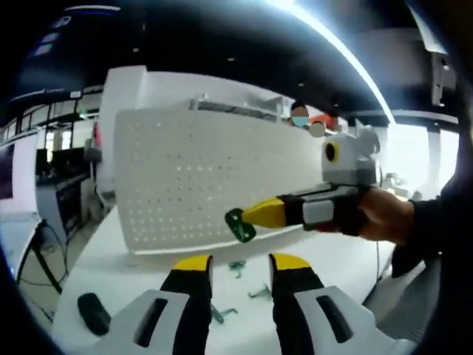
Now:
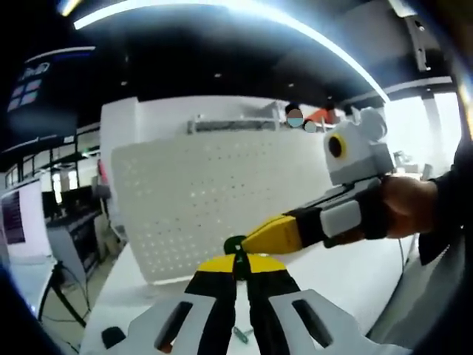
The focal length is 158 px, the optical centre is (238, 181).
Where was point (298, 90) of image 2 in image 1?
[306, 91]
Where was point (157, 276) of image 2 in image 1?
[139, 245]
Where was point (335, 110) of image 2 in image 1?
[339, 119]
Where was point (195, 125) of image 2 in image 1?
[198, 103]
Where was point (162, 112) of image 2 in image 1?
[168, 85]
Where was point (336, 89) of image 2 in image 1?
[345, 99]
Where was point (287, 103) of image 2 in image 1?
[294, 101]
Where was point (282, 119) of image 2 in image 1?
[285, 115]
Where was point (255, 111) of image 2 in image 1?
[259, 102]
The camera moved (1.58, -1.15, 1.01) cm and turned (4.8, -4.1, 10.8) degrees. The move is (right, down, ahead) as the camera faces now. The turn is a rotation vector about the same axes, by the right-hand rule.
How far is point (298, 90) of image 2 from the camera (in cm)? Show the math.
In image 1: (306, 91)
Lens distortion: too large to triangulate
Depth by eye ≈ 295.1 cm
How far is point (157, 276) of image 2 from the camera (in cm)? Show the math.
In image 1: (139, 245)
Lens distortion: too large to triangulate
Depth by eye ≈ 32.2 cm
